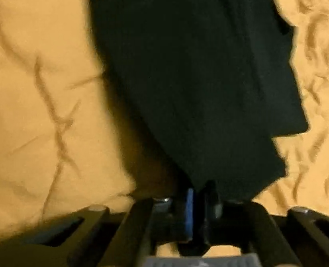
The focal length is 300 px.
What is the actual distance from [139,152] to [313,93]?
0.581 m

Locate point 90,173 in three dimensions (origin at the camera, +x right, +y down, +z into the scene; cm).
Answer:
(-4.1, 2.2, 15.9)

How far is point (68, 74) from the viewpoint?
15.7 cm

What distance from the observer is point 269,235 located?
73 millimetres

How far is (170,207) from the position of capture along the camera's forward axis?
0.341 feet

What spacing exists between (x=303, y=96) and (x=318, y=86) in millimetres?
128

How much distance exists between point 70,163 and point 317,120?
0.571 meters

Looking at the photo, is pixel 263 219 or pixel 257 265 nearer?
pixel 257 265

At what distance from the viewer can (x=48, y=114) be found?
14.8 cm

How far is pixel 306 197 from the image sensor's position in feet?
1.414

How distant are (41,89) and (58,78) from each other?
12 millimetres

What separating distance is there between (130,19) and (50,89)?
74mm

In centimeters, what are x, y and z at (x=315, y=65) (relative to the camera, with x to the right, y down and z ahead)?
(37.1, -16.8, 65.8)

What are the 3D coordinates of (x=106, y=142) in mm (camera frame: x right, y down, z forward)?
(-33, 5, 170)

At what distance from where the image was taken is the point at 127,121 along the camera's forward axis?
0.182 metres

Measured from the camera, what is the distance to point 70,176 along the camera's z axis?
15.2cm

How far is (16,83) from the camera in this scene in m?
0.135

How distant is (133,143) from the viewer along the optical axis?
182 millimetres

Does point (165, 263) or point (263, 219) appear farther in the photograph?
point (263, 219)

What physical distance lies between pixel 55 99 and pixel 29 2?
2.20 inches
